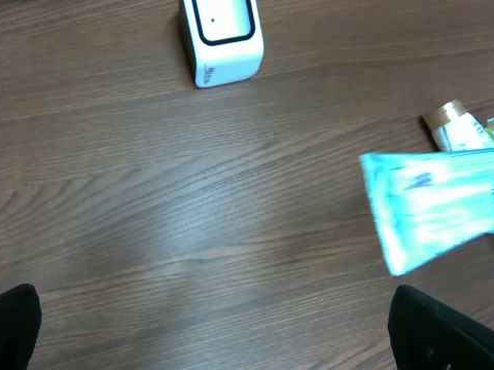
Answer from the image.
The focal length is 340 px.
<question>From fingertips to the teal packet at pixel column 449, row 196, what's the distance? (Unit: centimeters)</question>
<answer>~22.7 cm</answer>
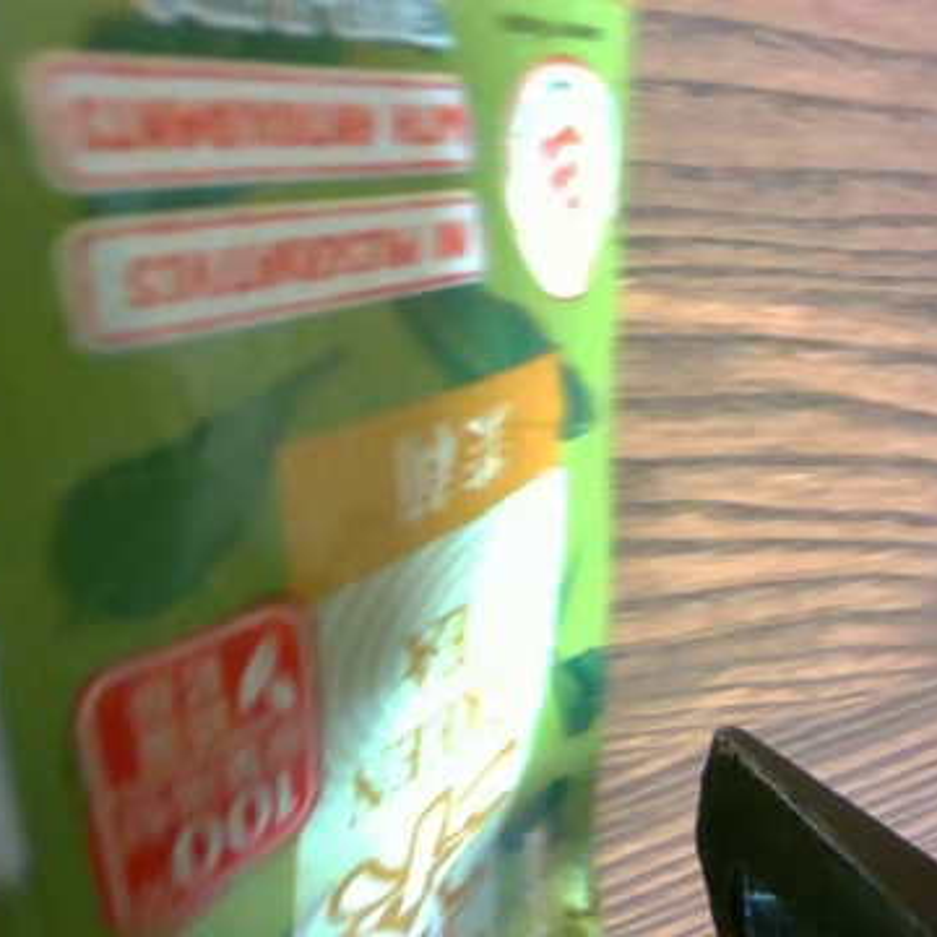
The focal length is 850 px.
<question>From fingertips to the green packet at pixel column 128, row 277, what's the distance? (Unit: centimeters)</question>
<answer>~6.1 cm</answer>
